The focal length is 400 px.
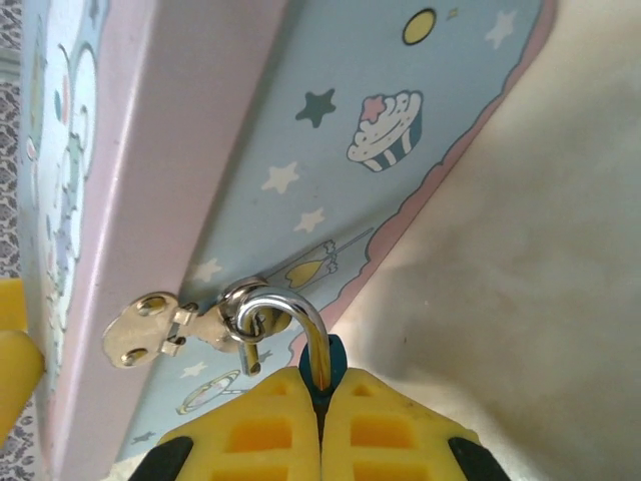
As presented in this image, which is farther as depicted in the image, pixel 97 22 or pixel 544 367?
pixel 544 367

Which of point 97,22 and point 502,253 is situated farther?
point 502,253

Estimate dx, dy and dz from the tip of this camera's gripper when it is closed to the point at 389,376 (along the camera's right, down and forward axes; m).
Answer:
(0.019, 0.002, 0.019)

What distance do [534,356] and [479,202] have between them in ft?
0.115

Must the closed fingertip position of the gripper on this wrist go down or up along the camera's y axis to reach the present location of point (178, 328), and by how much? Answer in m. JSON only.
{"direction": "up", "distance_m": 0.018}

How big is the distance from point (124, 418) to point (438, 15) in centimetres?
11.2

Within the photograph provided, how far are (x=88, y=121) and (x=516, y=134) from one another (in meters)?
0.082

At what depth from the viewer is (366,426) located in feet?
0.234

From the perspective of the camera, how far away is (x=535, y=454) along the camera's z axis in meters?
0.082

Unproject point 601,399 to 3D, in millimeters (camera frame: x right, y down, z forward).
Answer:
(53, 29, 73)

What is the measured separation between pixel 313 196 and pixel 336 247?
0.020m

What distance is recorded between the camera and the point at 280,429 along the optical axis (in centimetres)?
7.1

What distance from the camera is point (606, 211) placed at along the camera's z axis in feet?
0.236

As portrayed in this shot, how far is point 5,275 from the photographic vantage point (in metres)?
0.612

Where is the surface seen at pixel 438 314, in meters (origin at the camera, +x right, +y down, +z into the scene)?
(0.030, 0.018, 0.100)

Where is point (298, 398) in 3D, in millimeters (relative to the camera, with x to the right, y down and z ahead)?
(-4, 30, 77)

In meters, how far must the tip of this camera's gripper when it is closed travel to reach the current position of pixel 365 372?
0.013

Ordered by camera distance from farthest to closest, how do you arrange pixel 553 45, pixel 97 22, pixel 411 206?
pixel 411 206 > pixel 553 45 > pixel 97 22

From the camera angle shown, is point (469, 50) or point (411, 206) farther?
point (411, 206)

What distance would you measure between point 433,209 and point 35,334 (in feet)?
0.421

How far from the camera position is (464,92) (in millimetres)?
77

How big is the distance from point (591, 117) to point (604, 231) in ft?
0.071

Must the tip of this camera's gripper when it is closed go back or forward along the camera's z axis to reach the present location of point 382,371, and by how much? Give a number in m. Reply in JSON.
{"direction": "forward", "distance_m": 0.020}

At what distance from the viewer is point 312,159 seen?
7.0cm

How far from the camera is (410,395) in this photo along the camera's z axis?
10.6 cm

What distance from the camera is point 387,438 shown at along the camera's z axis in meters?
0.072

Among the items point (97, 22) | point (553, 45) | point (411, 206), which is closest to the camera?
point (97, 22)
